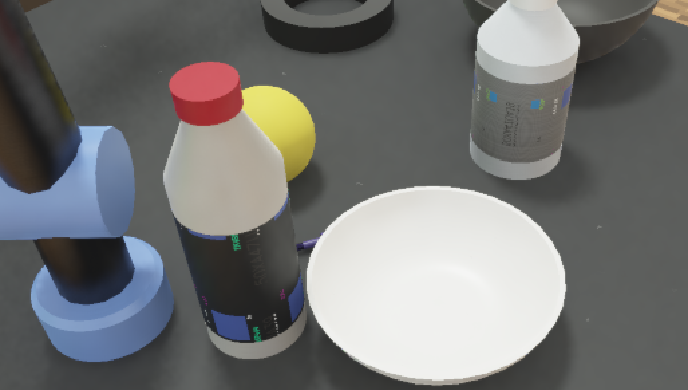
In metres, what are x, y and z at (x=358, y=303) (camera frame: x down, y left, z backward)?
(0.063, -0.008, -0.454)

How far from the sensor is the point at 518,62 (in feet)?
1.57

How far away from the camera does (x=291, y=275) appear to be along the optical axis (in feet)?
1.37

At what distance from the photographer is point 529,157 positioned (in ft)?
1.72

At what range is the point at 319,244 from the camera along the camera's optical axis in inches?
17.65

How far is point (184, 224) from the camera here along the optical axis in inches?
14.95

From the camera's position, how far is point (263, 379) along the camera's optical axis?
0.43 m

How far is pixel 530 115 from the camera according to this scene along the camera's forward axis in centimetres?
50.1

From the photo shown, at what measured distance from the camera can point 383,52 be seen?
66.5 cm

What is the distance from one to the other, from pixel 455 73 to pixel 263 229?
311mm

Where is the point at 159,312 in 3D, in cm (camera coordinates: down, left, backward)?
(6.6, 10.3, -44.8)

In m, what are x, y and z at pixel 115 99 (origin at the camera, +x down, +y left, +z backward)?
(-0.074, 0.177, -0.635)

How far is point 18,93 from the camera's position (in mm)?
334

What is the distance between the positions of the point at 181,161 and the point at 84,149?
0.05 metres
